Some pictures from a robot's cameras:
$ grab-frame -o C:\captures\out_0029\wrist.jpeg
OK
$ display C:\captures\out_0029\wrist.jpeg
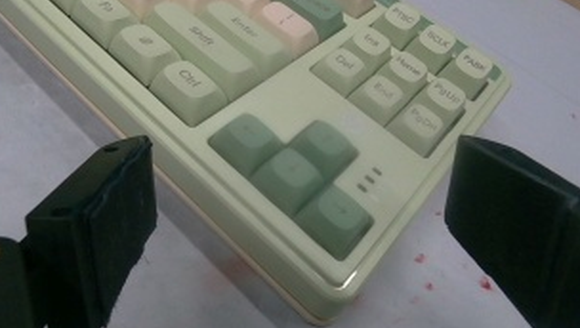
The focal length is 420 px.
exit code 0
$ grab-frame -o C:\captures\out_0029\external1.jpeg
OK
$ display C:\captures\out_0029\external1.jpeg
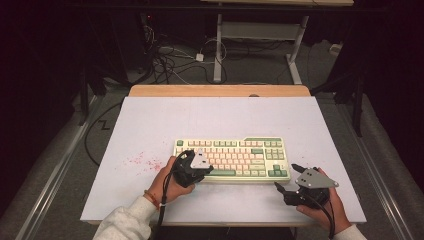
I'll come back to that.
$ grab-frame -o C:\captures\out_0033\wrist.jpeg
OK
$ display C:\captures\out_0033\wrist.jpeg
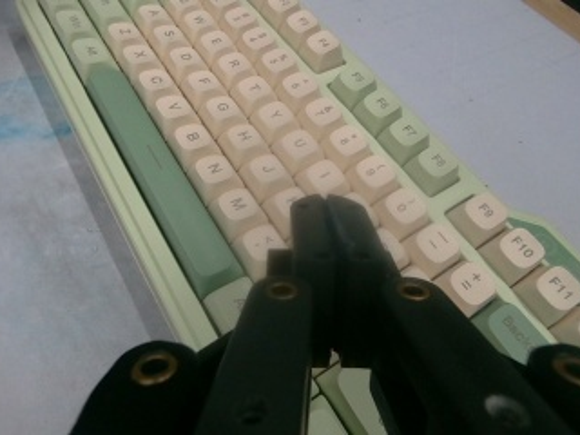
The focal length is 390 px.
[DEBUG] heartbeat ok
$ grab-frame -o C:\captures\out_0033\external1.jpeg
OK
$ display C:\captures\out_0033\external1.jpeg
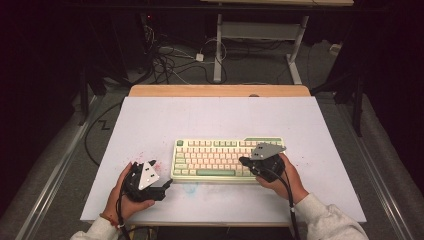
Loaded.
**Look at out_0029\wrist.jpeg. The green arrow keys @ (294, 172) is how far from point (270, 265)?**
3 cm.

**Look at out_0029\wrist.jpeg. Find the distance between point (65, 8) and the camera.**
15 cm.

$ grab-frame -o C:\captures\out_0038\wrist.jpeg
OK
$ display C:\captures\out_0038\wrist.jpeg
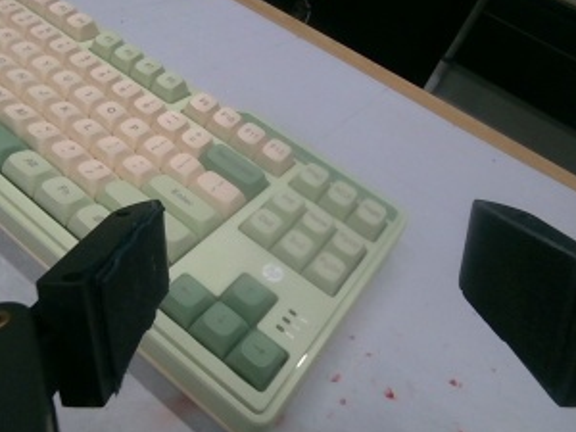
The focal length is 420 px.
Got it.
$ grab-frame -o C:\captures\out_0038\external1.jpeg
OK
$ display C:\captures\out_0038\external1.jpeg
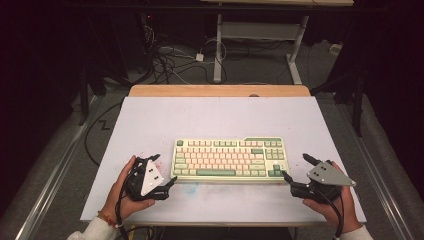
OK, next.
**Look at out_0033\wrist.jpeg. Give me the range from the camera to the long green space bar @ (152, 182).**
15 cm.

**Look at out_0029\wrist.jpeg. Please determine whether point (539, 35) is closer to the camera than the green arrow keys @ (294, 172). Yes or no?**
No.

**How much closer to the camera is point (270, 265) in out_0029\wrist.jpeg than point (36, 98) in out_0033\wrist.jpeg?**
7 cm.

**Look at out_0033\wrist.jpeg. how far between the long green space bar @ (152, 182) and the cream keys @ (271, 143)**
5 cm.

